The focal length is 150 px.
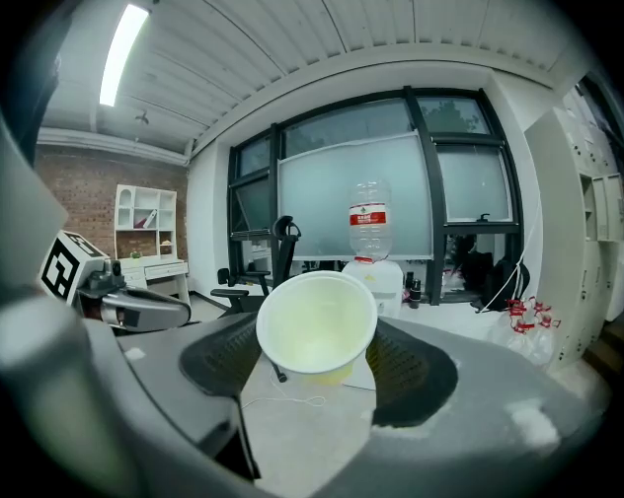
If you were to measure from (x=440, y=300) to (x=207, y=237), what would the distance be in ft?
9.503

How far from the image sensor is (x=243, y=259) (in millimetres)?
2310

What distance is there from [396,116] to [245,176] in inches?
78.61

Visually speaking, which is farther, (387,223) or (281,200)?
(281,200)

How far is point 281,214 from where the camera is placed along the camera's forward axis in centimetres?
174.8

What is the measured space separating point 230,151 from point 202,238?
1.476 m

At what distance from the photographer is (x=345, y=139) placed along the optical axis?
4.485 feet

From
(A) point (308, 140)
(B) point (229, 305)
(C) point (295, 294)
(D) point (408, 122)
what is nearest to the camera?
(C) point (295, 294)

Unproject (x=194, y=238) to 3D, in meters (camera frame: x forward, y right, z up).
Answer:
(2.197, -2.038, 0.179)

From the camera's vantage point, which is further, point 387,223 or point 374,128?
point 374,128

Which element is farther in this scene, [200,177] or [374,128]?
[200,177]

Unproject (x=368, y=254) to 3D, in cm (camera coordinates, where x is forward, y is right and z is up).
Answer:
(73.6, 29.0, -3.1)

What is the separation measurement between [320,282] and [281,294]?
2.8 cm

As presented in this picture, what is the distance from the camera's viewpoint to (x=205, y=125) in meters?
1.661

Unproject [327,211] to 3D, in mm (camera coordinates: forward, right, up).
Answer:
(1508, 158, 388)

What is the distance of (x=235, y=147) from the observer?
2033mm

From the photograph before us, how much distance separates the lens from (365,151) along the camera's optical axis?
1272 millimetres

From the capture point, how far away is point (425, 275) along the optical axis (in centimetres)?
127.2

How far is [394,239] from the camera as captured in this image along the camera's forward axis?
4.137ft

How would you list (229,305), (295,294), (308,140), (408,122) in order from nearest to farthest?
1. (295,294)
2. (408,122)
3. (308,140)
4. (229,305)

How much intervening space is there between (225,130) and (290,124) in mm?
1021

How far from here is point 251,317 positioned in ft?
0.268

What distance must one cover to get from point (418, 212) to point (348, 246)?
72.7 cm
